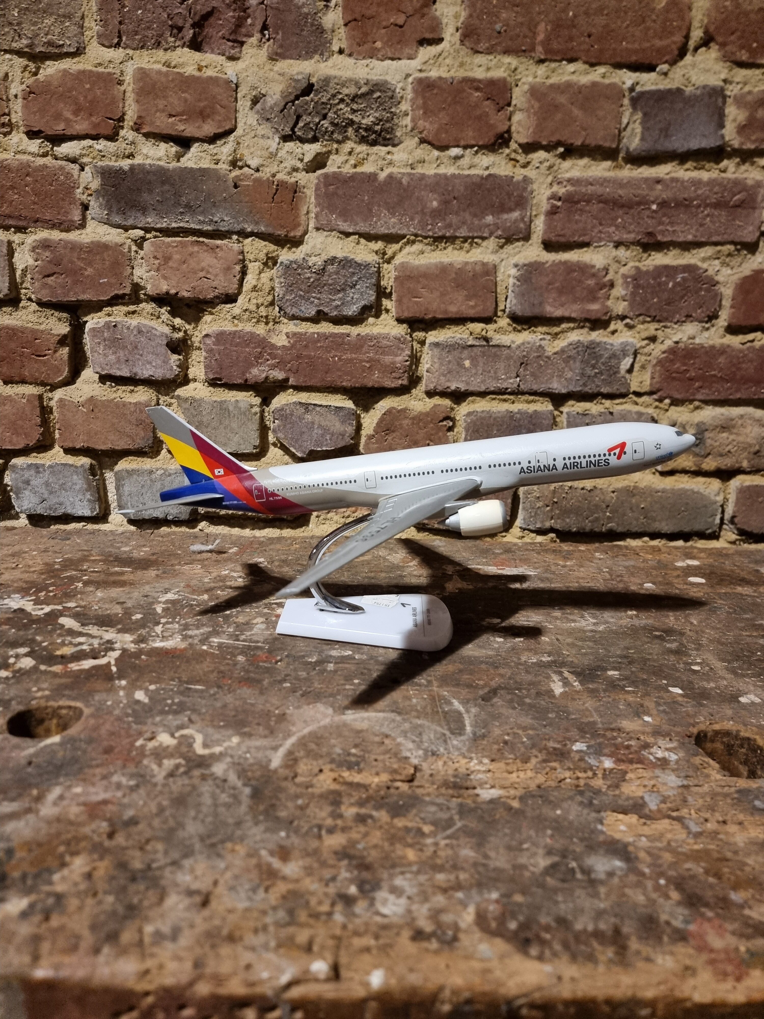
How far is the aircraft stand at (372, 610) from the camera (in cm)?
44.6
